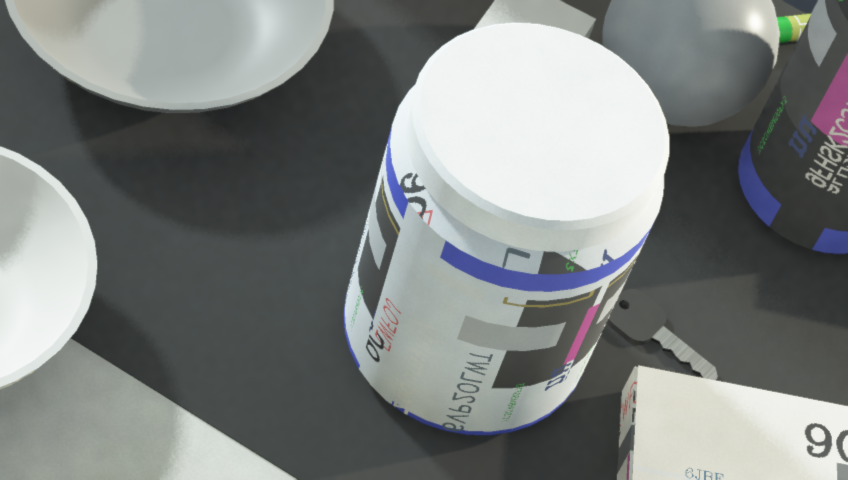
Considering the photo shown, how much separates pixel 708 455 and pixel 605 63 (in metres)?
0.141

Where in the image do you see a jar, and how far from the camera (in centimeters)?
(503, 226), 56.9 centimeters

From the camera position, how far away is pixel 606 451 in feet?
2.195

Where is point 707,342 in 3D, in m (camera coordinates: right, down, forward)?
(0.102, 0.037, 0.703)

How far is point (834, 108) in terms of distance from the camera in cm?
67.6

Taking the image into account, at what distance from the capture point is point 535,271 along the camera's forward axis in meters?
0.579

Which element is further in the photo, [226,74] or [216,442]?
[226,74]

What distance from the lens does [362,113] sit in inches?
28.97

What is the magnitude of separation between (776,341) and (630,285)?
0.057 m

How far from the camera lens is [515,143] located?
1.904 feet

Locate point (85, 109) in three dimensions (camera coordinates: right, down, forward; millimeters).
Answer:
(-124, -48, 713)

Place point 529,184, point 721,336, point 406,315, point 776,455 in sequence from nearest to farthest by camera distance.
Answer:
point 529,184 → point 406,315 → point 776,455 → point 721,336

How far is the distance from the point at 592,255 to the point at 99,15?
0.246 m

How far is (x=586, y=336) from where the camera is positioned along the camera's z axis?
0.627 metres

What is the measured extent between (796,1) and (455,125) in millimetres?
717

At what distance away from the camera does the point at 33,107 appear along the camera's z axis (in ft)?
2.327

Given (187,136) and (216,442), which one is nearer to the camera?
(216,442)

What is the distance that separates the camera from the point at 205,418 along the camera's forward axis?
2.125 ft
